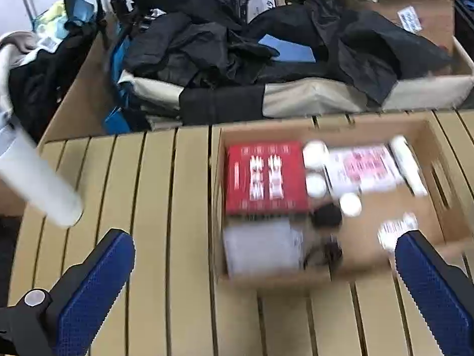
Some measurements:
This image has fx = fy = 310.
Query: If you read the photo like a line of English text, does the shallow cardboard box at (448, 185) come before or after the middle?
[A] before [B] after
Result: [B] after
Query: To separate the red packet at (266, 172) from the white cylinder at (34, 180) by inserting the gripper between them, on which side of the red packet at (266, 172) does it enter in the image, left or right?
[A] right [B] left
Result: [B] left
Query: If someone looked at this image through the back of the sheet, on which side of the red packet at (266, 172) would they see the white cylinder at (34, 180), left or right?
[A] left [B] right
Result: [B] right
